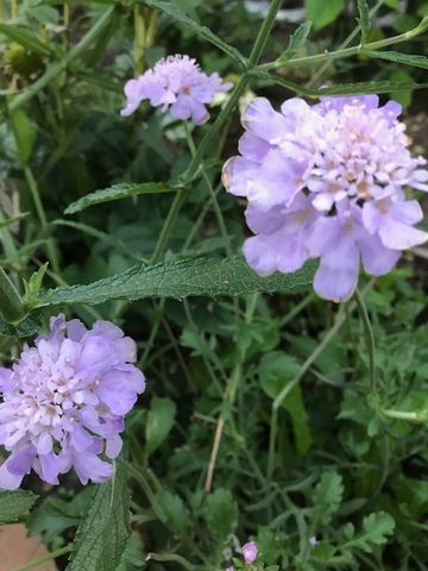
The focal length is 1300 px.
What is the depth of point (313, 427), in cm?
55.0
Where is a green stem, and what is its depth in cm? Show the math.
Location: (299, 377)
Endpoints: (268, 479), (372, 280)
Size in pixels = √((372 - 268)² + (479 - 280)²) = 225 px
True size ≈ 9.1 cm
Distance = focal length · true size / size in pixels = 1300 · 9.1 / 225 = 52.6 cm
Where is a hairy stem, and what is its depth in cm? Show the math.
Location: (367, 338)
Endpoints: (357, 289), (375, 390)
Size in pixels = √((375 - 357)² + (390 - 289)²) = 103 px
True size ≈ 3.3 cm
Distance = focal length · true size / size in pixels = 1300 · 3.3 / 103 = 41.7 cm
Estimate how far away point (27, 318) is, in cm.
38.6
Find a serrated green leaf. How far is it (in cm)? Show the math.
Location: (182, 282)
Endpoints: (42, 294), (313, 273)
Size in pixels = √((313 - 42)² + (294 - 273)²) = 272 px
True size ≈ 8.0 cm
Distance = focal length · true size / size in pixels = 1300 · 8.0 / 272 = 38.2 cm
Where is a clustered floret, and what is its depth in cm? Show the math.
Location: (175, 88)
Endpoints: (125, 89), (232, 86)
Size in pixels = √((232 - 125)² + (89 - 86)²) = 107 px
True size ≈ 3.9 cm
Distance = focal length · true size / size in pixels = 1300 · 3.9 / 107 = 47.4 cm
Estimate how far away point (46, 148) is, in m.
0.618
